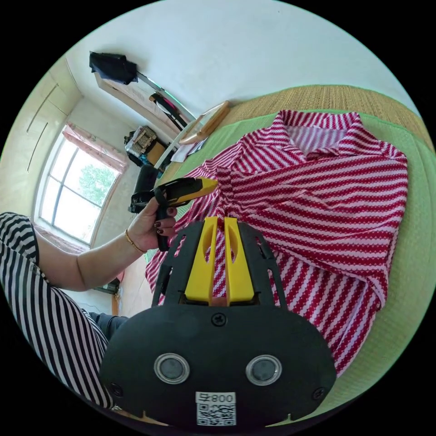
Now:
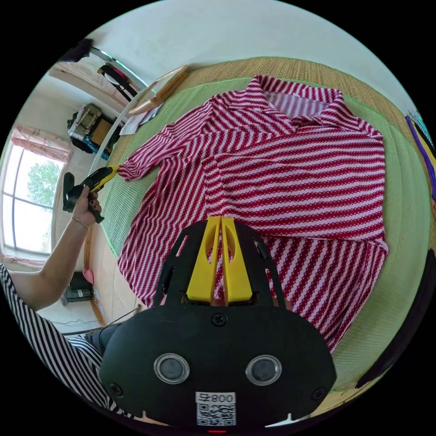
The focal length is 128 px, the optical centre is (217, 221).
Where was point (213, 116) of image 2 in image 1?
[242, 155]
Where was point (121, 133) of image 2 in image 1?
[172, 159]
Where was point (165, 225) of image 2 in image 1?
hidden
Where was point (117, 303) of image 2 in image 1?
[137, 303]
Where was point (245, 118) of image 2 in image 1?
[267, 157]
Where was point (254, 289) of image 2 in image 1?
on the gripper
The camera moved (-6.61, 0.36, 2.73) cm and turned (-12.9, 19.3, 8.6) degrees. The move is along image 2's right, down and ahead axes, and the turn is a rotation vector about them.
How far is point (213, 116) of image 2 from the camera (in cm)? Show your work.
Same point in image 1: (242, 155)
Lens distortion: too large to triangulate
Depth ≈ 28.9 cm
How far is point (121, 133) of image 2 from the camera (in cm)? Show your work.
Same point in image 1: (172, 159)
Lens distortion: too large to triangulate
Depth ≈ 64.5 cm
